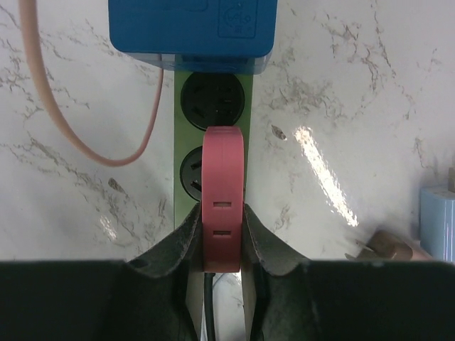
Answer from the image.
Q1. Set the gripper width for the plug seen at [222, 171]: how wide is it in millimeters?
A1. 18 mm.

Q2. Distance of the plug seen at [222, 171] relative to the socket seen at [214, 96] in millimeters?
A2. 60 mm.

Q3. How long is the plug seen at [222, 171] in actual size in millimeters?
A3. 66 mm.

